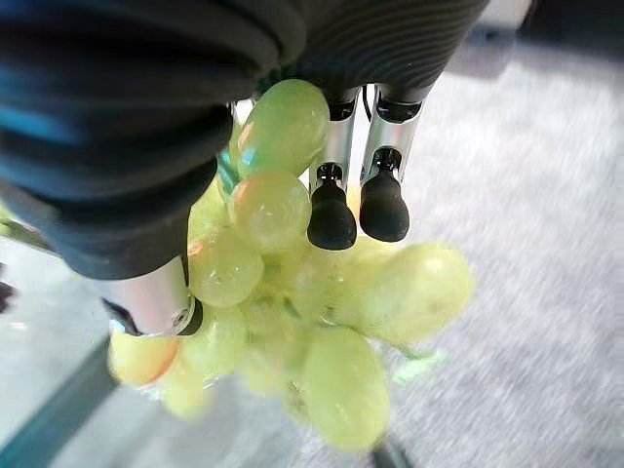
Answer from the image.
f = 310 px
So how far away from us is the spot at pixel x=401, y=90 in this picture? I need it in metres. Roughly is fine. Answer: About 0.10 m.
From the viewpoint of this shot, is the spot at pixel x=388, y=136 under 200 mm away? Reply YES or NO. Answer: YES.
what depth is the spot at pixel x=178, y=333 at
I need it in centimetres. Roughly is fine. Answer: About 11 cm.
